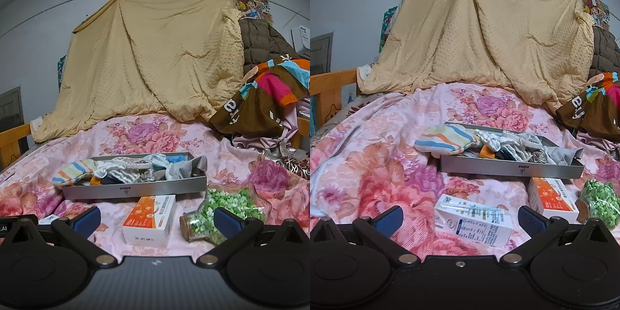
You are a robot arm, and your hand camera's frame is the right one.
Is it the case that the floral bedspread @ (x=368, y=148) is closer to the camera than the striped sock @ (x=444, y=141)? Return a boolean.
true

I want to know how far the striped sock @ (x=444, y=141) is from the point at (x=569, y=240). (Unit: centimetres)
28.1 centimetres

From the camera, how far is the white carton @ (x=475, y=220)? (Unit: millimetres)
224 millimetres

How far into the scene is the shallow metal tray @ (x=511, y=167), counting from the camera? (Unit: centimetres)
35.3 centimetres

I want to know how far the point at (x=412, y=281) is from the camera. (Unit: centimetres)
4.5 centimetres

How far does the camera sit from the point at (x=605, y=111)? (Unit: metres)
0.532 metres

